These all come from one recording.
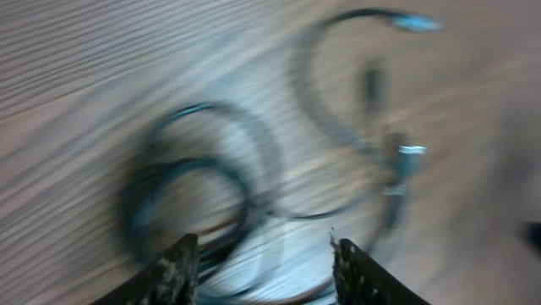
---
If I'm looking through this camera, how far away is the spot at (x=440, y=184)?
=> 28.1 centimeters
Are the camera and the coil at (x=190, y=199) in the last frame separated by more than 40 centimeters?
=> no
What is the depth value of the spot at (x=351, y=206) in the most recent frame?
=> 25.7 centimeters
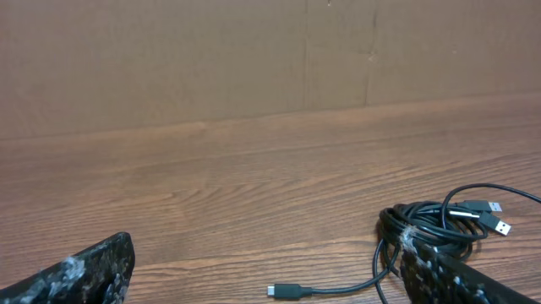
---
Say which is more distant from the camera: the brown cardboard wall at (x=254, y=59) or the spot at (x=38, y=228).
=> the brown cardboard wall at (x=254, y=59)
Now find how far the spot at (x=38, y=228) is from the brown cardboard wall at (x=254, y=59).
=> 45.0 centimeters
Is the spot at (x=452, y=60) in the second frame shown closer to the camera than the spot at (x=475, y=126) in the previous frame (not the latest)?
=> no
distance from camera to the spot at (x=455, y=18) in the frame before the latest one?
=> 27.1 centimeters
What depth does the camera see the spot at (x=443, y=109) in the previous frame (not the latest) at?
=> 27.5 centimeters
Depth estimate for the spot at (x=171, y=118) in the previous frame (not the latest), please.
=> 21.2 centimeters
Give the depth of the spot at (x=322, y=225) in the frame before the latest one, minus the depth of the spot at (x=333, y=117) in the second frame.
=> -34.5 centimeters
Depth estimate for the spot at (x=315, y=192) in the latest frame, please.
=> 38.1 centimeters
